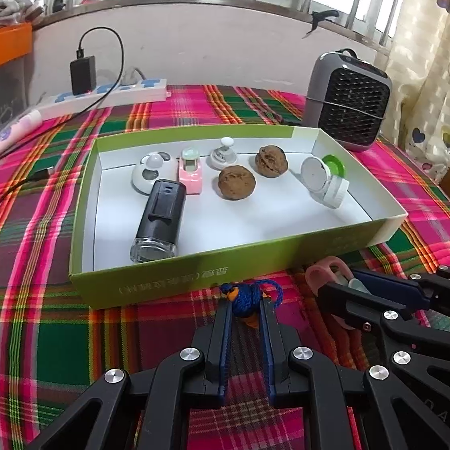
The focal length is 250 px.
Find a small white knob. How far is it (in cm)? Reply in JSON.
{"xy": [224, 153], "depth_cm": 20.9}
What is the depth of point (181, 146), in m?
0.214
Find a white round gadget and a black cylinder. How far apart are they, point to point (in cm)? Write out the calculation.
White round gadget: at (150, 171), depth ≈ 17.8 cm
Black cylinder: at (160, 219), depth ≈ 14.1 cm
Offset across the image ≈ 4.8 cm
Depth offset = 17.8 - 14.1 = 3.7 cm
Distance = sqrt(offset across the image^2 + depth offset^2) = sqrt(4.8^2 + 3.7^2) = 6.1 cm
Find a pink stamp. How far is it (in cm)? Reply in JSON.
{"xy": [191, 171], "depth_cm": 18.8}
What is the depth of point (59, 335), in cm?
10.5
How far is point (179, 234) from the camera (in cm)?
15.0
